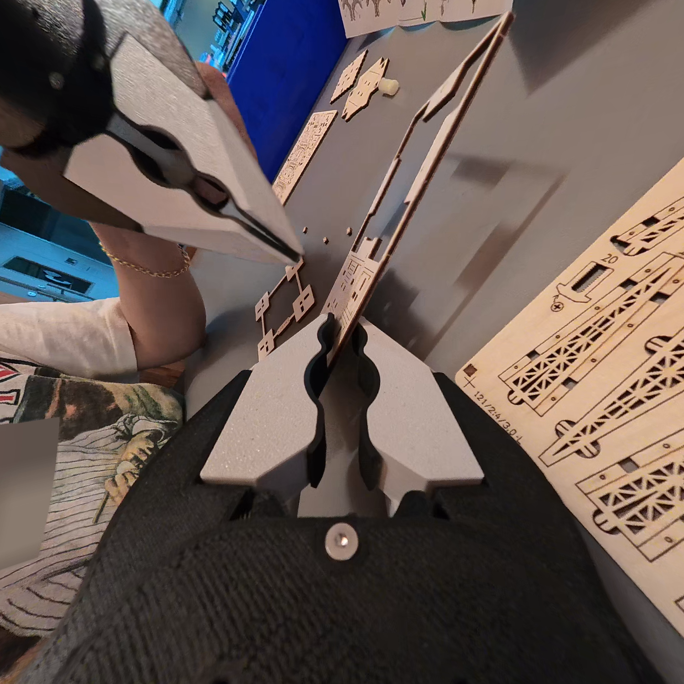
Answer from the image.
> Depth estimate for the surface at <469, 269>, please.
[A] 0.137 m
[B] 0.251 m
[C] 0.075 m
A
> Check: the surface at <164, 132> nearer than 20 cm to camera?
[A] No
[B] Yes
B
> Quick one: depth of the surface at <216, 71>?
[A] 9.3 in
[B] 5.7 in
B
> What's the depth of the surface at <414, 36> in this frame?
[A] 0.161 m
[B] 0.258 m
B
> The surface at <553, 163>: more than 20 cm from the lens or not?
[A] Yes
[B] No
B
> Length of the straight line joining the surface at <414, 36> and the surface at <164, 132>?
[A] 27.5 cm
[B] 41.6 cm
A
